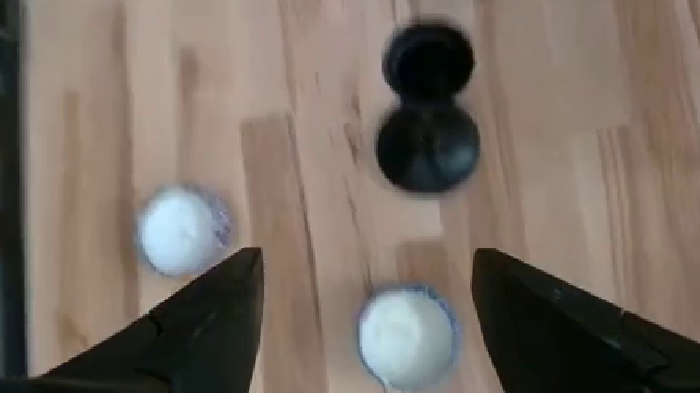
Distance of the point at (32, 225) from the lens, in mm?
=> 396mm
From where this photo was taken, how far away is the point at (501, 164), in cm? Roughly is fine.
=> 35cm
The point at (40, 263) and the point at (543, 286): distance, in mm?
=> 414mm
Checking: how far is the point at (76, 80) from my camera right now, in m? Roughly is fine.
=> 0.40m
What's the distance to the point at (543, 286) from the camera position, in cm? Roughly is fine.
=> 9cm
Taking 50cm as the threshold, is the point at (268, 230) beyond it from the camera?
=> no
